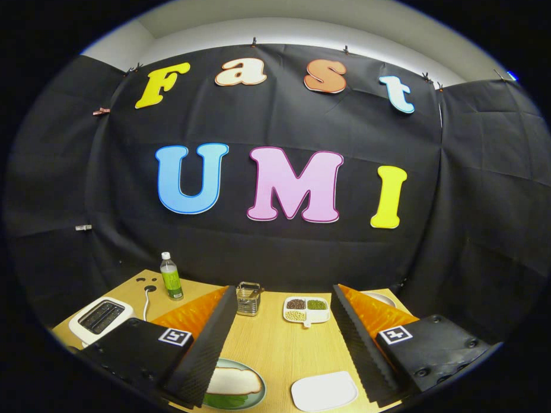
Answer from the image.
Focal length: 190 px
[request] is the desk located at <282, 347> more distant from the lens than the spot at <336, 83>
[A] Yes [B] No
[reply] B
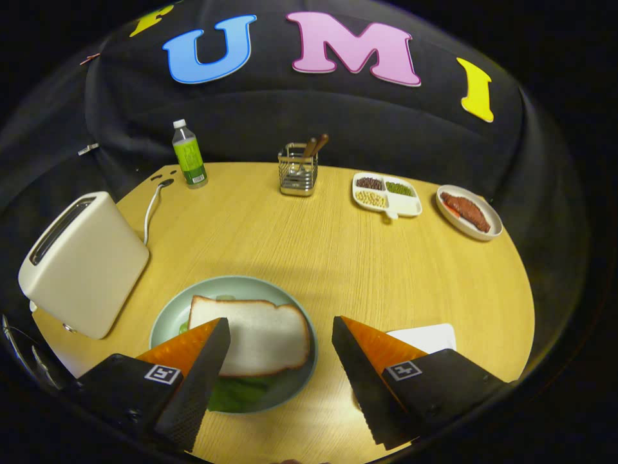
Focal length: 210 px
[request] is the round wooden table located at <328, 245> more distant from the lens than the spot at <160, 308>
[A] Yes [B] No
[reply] A
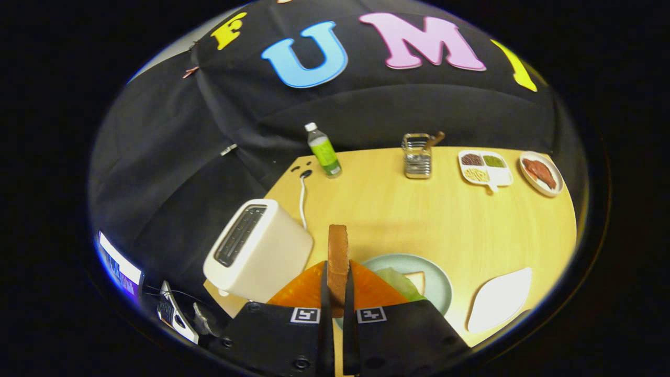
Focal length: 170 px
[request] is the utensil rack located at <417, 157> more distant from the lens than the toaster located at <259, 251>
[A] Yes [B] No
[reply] A
